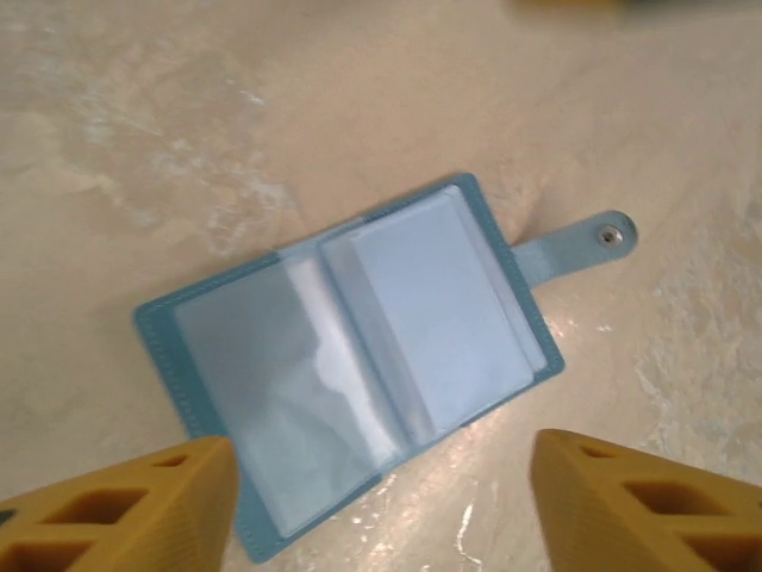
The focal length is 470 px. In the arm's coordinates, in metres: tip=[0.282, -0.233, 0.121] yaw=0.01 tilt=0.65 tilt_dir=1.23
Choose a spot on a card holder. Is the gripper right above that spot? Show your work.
Card holder: at (339, 352)
Where the gripper would land: (318, 404)
Offset right in the image ~ 0.008 m
Offset up in the image ~ 0.021 m
Image right, in the arm's axes = (cos(yaw), sin(yaw)) = (cos(0.01), sin(0.01)) = (1.000, 0.010)
Image up, in the arm's axes = (-sin(yaw), cos(yaw)) = (-0.010, 1.000)
Move = offset right * image right + offset up * image up = 0.008 * (1.000, 0.010) + 0.021 * (-0.010, 1.000) = (0.008, 0.021) m
Target = tip + move = (0.282, -0.233) + (0.008, 0.021) = (0.290, -0.212) m
Distance to move = sqrt(0.008**2 + 0.021**2) = 0.022 m
Lined up (within 0.02 m)? 0.022 >= 0.02, so no
